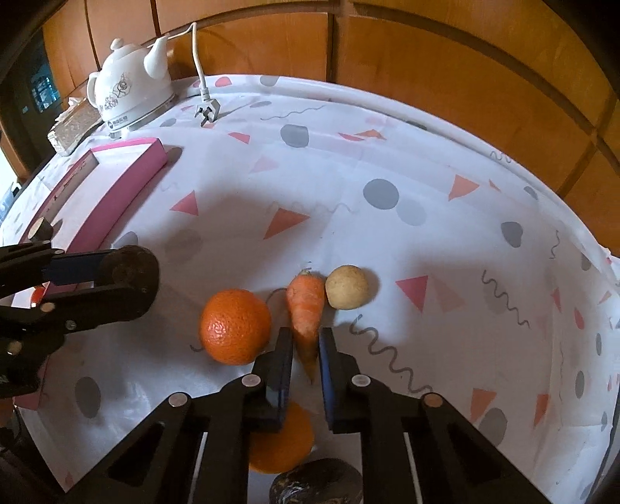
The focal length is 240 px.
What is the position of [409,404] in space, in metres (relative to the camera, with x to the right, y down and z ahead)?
(0.036, 0.046, 0.067)

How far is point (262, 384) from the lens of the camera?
0.077 metres

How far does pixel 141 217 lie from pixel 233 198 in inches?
3.41

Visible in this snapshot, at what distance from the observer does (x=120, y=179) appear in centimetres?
15.5

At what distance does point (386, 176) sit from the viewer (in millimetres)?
193

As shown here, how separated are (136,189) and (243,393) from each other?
217 mm

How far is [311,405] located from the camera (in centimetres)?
11.4

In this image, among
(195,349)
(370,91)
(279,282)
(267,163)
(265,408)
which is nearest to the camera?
(265,408)

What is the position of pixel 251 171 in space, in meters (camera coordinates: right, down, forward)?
(-0.048, -0.089, 0.197)

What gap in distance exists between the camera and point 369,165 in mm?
197

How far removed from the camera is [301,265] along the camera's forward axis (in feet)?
0.509

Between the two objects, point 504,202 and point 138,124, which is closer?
point 504,202

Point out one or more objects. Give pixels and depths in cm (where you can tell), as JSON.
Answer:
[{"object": "white kettle", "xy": [130, 91]}, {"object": "small pale potato", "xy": [346, 287], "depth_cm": 12.9}, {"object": "brown block", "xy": [74, 128]}, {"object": "orange", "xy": [235, 327], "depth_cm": 10.1}, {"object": "carrot", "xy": [306, 310], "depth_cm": 12.4}]

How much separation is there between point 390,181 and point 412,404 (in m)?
0.181

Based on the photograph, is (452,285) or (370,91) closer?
(452,285)

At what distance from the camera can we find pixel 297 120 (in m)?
0.239

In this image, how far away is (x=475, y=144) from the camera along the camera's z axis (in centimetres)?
22.1

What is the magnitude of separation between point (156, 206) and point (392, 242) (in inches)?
7.81
